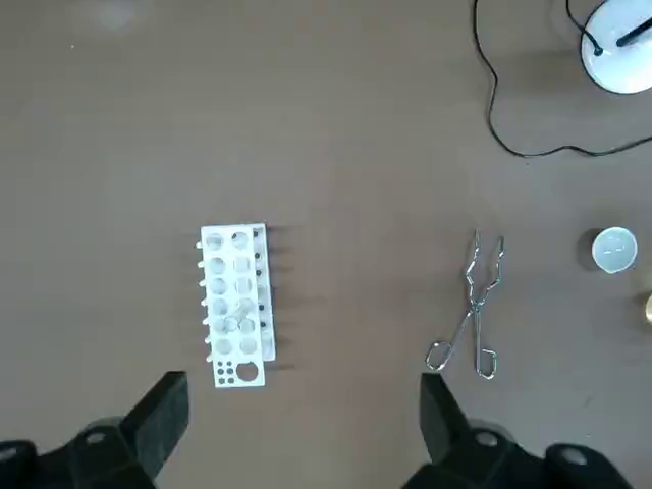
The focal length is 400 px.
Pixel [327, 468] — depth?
26.0 in.
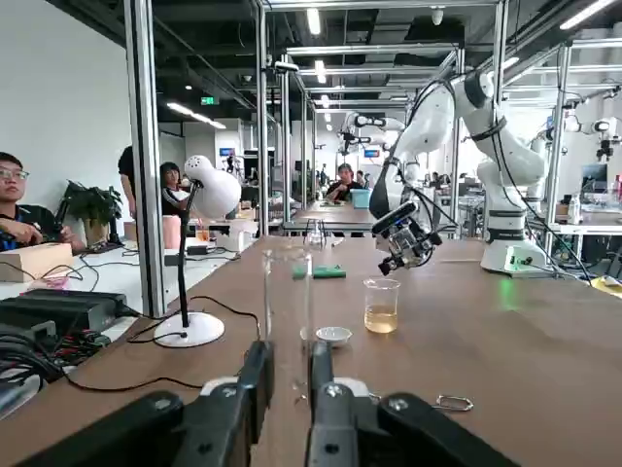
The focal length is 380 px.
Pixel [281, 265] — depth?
5.7 in.
